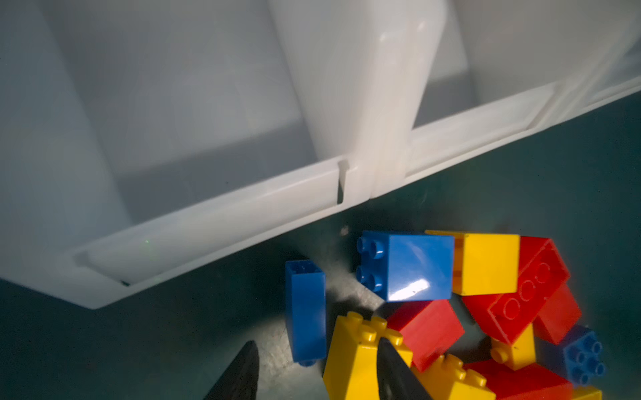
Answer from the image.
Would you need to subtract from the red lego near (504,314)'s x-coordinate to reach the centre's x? Yes
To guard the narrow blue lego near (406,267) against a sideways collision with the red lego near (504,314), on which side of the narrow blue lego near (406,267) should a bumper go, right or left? Right
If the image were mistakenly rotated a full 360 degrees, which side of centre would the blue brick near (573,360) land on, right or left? Right
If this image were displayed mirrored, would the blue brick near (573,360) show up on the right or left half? Left
